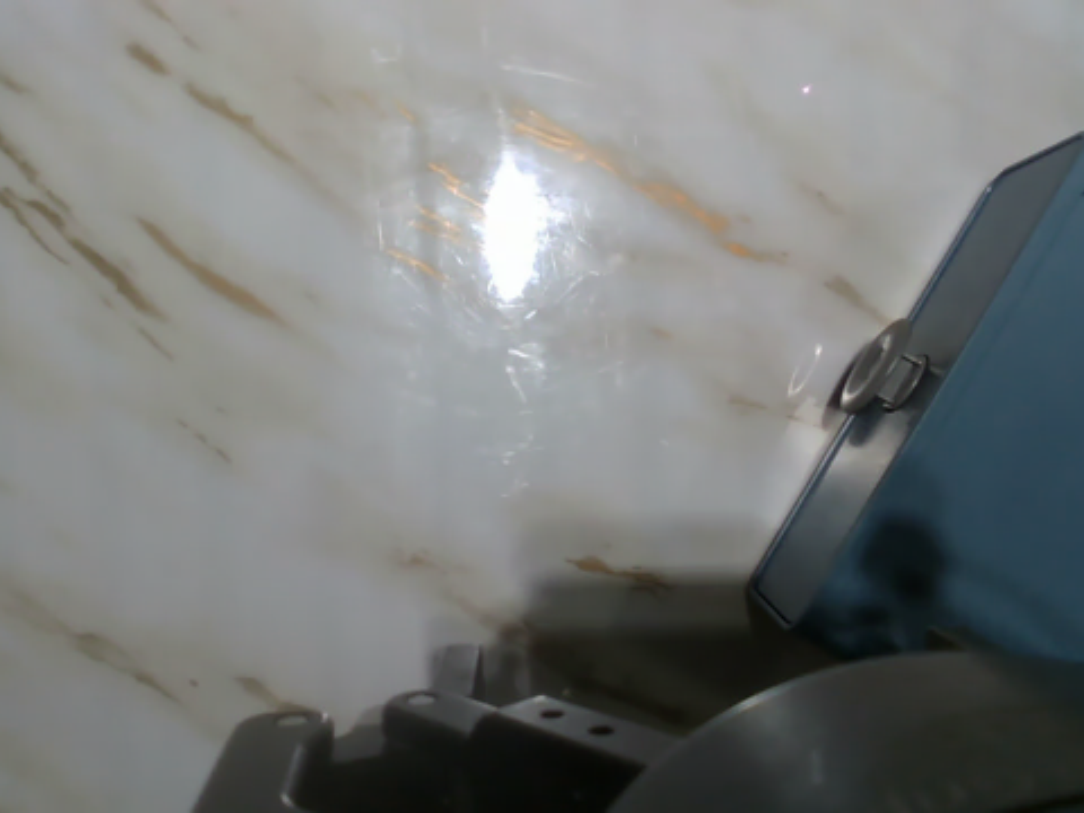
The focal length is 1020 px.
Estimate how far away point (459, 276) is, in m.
0.427
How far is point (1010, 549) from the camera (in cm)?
35.6
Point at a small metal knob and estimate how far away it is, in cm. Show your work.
Pixel: (884, 373)
Edge pixels: (860, 412), (908, 339)
Apparent size = √((908 − 860)² + (412 − 339)²) = 87 px
True size ≈ 3.3 cm
Distance from the camera = focal length × true size ÷ apparent size = 1020 × 3.3 ÷ 87 = 38.7 cm
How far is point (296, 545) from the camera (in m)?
0.430
